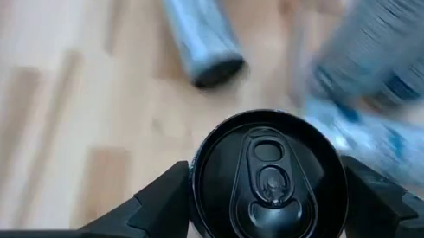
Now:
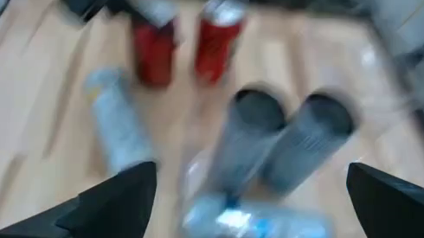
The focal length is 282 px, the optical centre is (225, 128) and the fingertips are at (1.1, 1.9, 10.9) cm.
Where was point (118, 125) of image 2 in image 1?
[195, 8]
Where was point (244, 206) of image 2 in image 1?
[365, 117]
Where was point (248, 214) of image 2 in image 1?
[375, 126]
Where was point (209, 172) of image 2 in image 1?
[311, 74]
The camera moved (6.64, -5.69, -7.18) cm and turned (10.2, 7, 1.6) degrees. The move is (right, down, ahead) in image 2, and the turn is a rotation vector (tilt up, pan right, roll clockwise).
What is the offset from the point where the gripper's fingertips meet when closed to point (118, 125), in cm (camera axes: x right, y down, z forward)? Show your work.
Same point in image 1: (195, 8)
Lens distortion: small
Without the rotation = (195, 8) rotated by (-10.2, -7, -1.6) degrees = (160, 63)
Disparity in y = 63 - 125 = -62 px
Pixels from centre = 63 - 128 = -65 px
Depth = (focal length * move down - pixels from centre * move ahead) / disparity = (282 * (-5.69) - (-65) * (-7.18)) / (-62) = (-1604.58 - 466.7) / (-62) = -2071.28 / (-62) = 33.4 cm
Right of the camera = (x - centre x) * depth / focal length = (118 - 225) * 33.4 / 282 = -12.7 cm
Down from the camera = (y - centre y) * depth / focal length = (125 - 128) * 33.4 / 282 = -0.4 cm
From the fingertips = (right, down, depth) - fingertips = (-12.7, -0.4, 33.4) - (1.1, 1.9, 10.9) = (-13.8, -2.3, 22.5) cm
Between the fingers? no
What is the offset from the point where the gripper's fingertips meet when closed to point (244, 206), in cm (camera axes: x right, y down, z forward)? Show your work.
Same point in image 1: (365, 117)
Lens distortion: small
Without the rotation = (365, 117) rotated by (-10.2, -7, -1.6) degrees = (325, 164)
Disparity in x = 325 - 244 = 81 px
Pixels from centre = 325 - 225 = 100 px
Depth = (focal length * move right - pixels from centre * move ahead) / disparity = (282 * 6.64 - 100 * (-7.18)) / 81 = (1872.48 - (-718)) / 81 = 2590.48 / 81 = 32.0 cm
Right of the camera = (x - centre x) * depth / focal length = (244 - 225) * 32.0 / 282 = 2.2 cm
Down from the camera = (y - centre y) * depth / focal length = (206 - 128) * 32.0 / 282 = 8.9 cm
From the fingertips = (right, down, depth) - fingertips = (2.2, 8.9, 32.0) - (1.1, 1.9, 10.9) = (1.1, 7.0, 21.1) cm
Between the fingers? no
